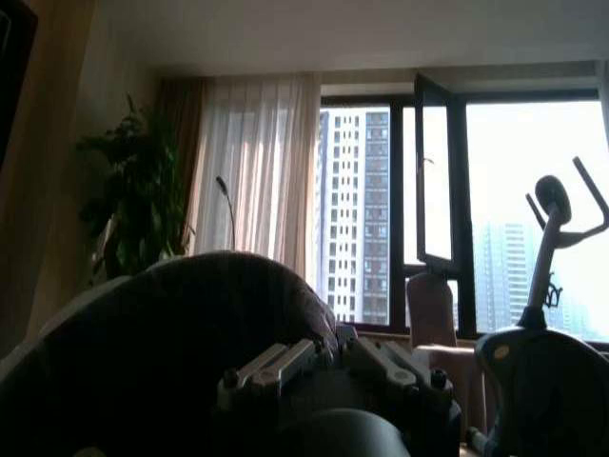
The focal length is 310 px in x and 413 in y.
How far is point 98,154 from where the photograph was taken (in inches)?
94.98

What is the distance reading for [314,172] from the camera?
2822 mm

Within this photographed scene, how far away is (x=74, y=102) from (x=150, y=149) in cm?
59.8

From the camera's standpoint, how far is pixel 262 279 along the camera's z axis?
0.813 ft

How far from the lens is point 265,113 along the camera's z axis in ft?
10.098

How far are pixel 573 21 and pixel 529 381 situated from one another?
6.563ft

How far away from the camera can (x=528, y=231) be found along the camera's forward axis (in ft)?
8.707

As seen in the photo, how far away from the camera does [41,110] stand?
221.8 centimetres

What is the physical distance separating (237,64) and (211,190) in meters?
0.931

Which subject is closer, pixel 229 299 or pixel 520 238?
pixel 229 299

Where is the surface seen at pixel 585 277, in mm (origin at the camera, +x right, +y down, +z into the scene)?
(2273, 264, 2477)

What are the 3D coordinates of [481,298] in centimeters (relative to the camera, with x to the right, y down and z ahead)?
(149.6, 41.1, 261.3)

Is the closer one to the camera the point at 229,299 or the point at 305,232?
the point at 229,299

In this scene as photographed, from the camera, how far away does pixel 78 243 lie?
227.2 centimetres

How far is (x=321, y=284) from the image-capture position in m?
2.760

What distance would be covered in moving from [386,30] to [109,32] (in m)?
2.233

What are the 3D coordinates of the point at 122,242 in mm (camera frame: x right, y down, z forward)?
(-1222, 40, 2050)

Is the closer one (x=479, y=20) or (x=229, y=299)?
(x=229, y=299)

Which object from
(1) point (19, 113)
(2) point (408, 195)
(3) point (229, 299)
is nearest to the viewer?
(3) point (229, 299)

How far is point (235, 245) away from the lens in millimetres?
2754

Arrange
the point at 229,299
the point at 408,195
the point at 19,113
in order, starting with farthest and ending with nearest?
the point at 408,195 → the point at 19,113 → the point at 229,299

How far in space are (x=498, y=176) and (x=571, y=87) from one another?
90.2 cm

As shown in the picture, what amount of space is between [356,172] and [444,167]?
2.704 feet
